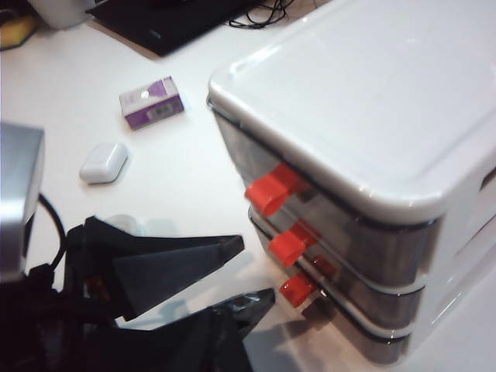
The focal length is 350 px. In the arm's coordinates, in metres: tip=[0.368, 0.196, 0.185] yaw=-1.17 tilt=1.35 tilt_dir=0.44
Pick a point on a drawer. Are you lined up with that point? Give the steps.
Drawer: at (356, 101)
Going straight down, the gripper lands: below the picture
Error right in the picture ≈ 0.052 m
Error up in the picture ≈ 0.088 m
Picture right, in the arm's axes = (cos(yaw), sin(yaw)) = (cos(-1.17), sin(-1.17)) = (0.390, -0.921)
Picture up, in the arm's axes = (-sin(yaw), cos(yaw)) = (0.921, 0.390)
Move = error right × picture right + error up × picture up = 0.052 × (0.390, -0.921) + 0.088 × (0.921, 0.390) = (0.101, -0.014) m
Target = tip + move = (0.368, 0.196) + (0.101, -0.014) = (0.469, 0.182) m
Length of the move = √(0.101² + (-0.014)²) = 0.102 m
Lined up (within 0.02 m)? 0.102 ≥ 0.02, so no
